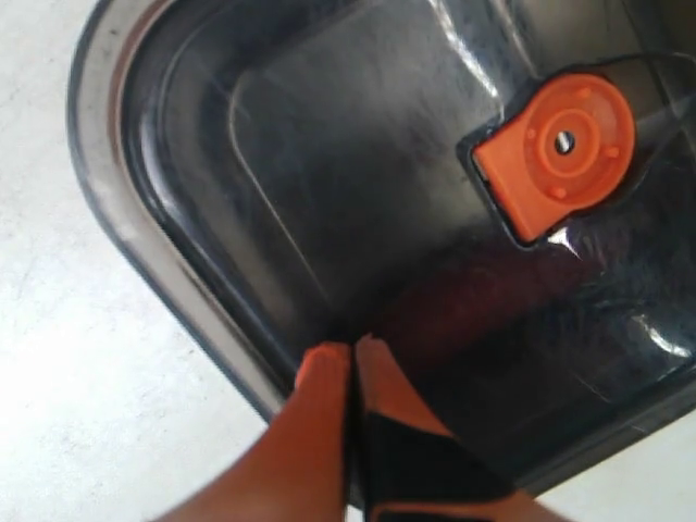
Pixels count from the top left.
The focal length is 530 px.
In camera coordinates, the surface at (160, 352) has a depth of 7.5 inches.
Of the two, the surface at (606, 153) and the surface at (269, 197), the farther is the surface at (269, 197).
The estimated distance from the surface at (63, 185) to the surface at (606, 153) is 6.3 inches.
